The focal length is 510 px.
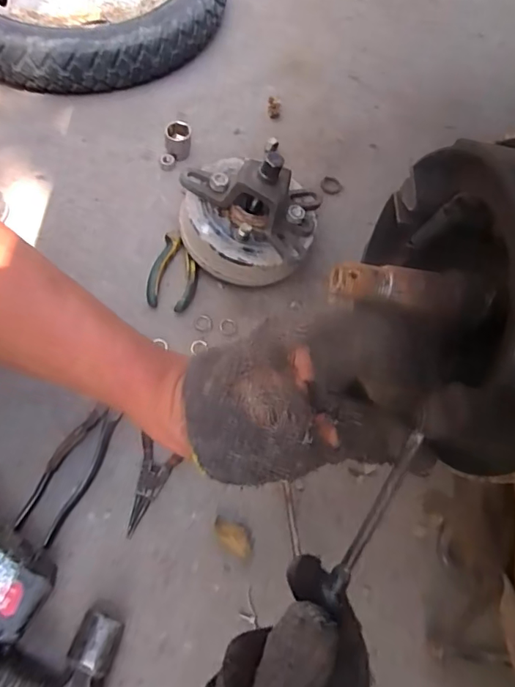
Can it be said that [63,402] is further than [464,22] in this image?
No

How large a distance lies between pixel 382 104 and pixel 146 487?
27.46 inches

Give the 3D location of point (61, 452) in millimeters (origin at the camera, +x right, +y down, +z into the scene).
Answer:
(-204, 111, 534)

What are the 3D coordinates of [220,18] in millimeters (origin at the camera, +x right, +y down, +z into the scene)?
(-60, -540, 775)

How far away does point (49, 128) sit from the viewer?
0.705 m

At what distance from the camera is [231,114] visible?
29.67 inches

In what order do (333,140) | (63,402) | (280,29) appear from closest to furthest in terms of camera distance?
1. (63,402)
2. (333,140)
3. (280,29)

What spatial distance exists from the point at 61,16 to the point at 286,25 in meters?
0.399

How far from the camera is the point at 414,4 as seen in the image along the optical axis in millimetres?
950

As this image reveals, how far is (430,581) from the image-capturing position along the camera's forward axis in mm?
557

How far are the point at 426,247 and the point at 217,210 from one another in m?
0.337

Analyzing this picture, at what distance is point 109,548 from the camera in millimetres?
521

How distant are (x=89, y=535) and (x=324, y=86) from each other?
2.442 ft

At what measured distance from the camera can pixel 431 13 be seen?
94.9 cm

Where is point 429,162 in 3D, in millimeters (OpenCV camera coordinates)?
(94, -100, 279)

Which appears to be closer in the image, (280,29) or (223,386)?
(223,386)

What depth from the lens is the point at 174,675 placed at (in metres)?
0.490

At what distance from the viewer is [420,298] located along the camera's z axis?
27.0 centimetres

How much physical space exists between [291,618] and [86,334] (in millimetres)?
186

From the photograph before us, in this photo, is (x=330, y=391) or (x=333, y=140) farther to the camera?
(x=333, y=140)

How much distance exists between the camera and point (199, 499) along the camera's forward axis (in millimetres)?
542

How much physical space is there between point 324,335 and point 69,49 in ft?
2.143

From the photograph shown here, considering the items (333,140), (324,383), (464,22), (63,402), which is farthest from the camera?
(464,22)
